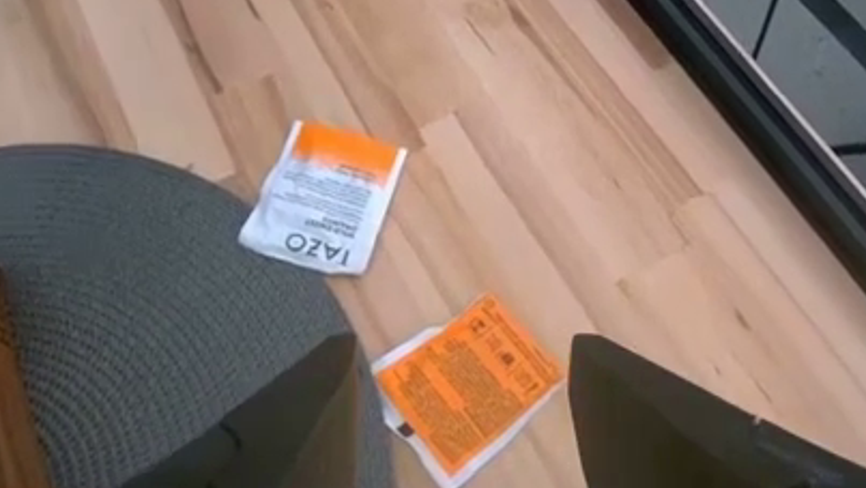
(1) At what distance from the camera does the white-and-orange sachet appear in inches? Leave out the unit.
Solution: 13.7
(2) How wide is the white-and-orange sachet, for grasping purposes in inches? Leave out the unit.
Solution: 2.5
